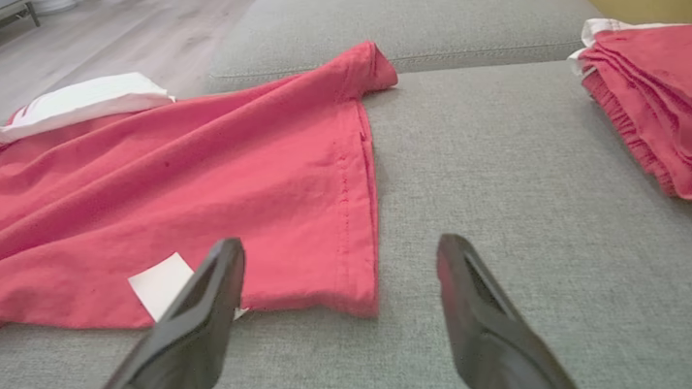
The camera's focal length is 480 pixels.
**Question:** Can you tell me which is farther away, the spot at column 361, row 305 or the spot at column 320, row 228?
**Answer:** spot at column 320, row 228

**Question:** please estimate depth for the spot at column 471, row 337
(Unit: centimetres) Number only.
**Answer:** 8.3

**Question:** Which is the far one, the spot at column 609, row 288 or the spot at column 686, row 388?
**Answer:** spot at column 609, row 288

